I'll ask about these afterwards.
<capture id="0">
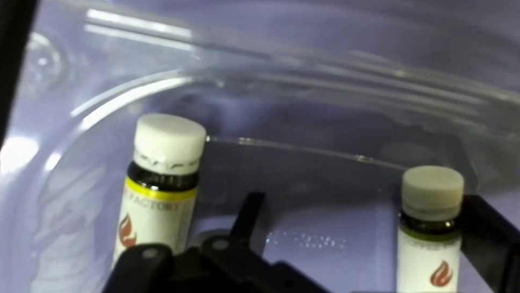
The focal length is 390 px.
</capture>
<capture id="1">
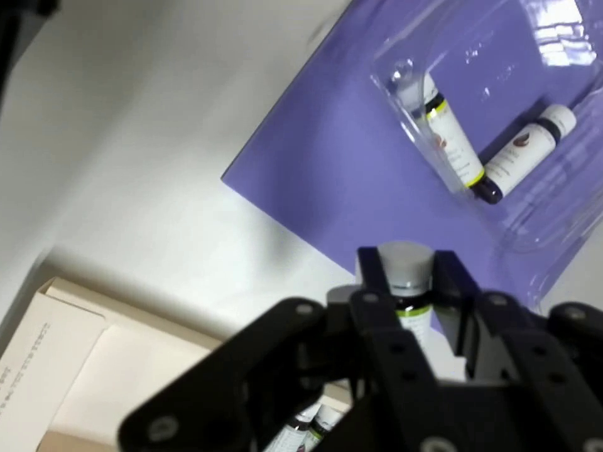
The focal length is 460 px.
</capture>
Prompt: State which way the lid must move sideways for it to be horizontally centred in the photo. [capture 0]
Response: right

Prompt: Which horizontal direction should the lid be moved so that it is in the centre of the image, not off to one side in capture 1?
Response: left

